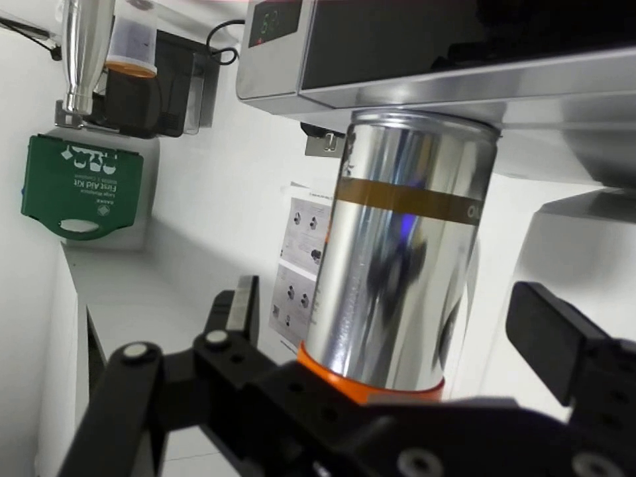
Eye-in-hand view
How far back from the lens is the flask at column 85, row 49?
A: 2ft
B: 3ft
A
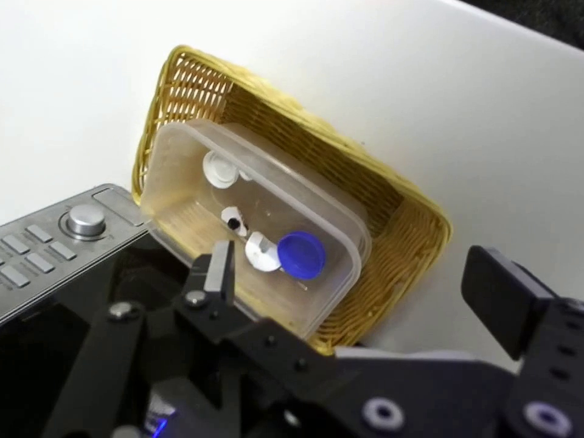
How far back from the lens is the blue lid at column 300, row 255?
1ft
